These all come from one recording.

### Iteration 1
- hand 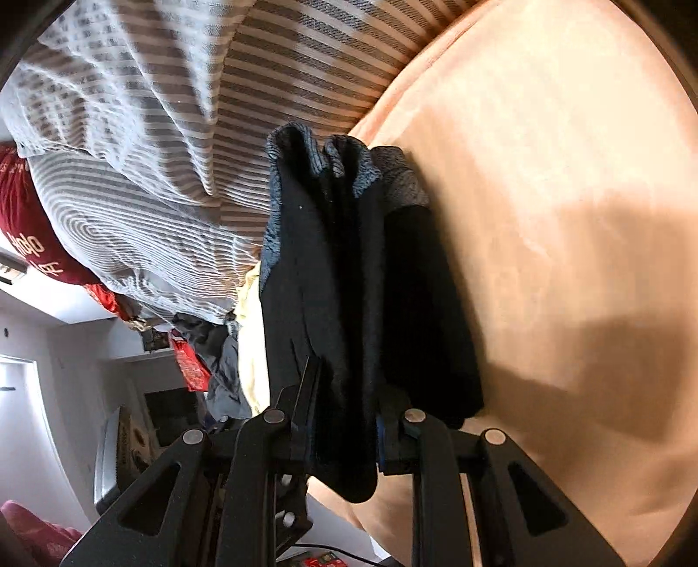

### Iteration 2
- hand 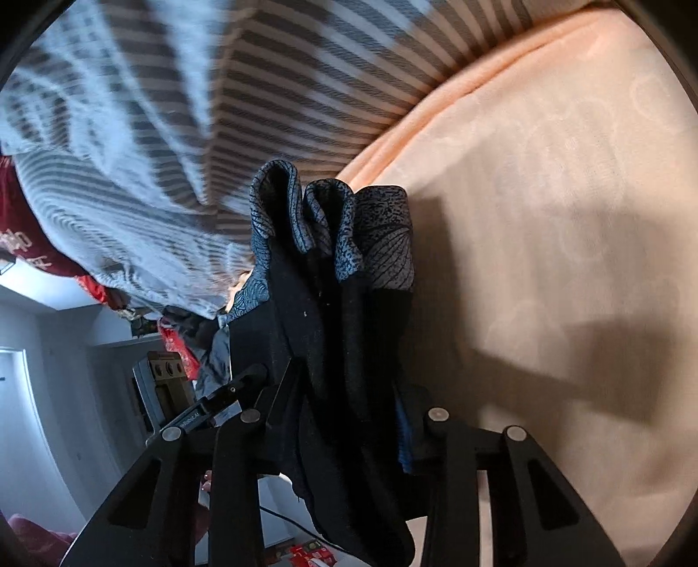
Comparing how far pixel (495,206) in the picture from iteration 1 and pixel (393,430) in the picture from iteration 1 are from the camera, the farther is pixel (495,206) in the picture from iteration 1.
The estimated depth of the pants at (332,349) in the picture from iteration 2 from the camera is 10.3 cm.
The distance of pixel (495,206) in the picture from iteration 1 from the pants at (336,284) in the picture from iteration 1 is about 8.7 cm.
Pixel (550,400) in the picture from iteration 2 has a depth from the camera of 9.3 cm.
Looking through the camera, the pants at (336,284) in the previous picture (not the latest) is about 10.5 cm away.
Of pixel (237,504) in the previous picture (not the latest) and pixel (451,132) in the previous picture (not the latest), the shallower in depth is pixel (237,504) in the previous picture (not the latest).
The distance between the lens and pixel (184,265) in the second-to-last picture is 43.5 cm.
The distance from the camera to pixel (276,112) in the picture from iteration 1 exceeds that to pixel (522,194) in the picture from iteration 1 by 6.4 cm.
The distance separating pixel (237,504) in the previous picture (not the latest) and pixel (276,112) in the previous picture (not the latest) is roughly 22.2 cm.
